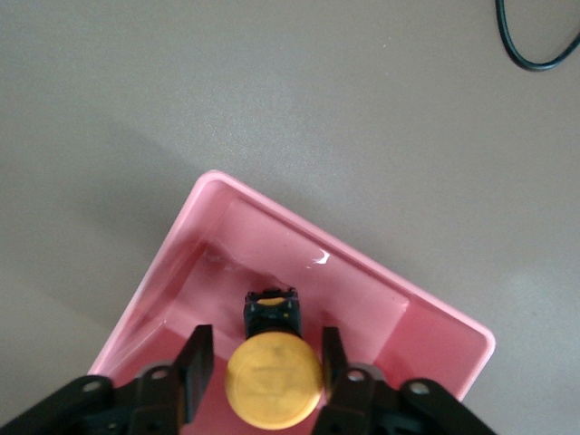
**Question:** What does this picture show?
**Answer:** It shows a black gripper over a pink tray on a grey surface, with a round yellow object between its fingers.

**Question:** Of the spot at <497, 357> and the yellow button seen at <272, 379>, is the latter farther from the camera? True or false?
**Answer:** false

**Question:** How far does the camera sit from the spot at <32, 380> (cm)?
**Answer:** 20.7 cm

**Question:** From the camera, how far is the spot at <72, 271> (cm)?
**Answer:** 20.4 cm

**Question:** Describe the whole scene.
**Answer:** A shallow pink tray sits at an angle on a plain grey surface, with a round yellow object and a small dark piece over it. Two black gripper fingers reach in from the bottom edge, on either side of the yellow object. A dark cable curves into view at the top right corner.

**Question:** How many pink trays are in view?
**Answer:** There is one pink tray in view.

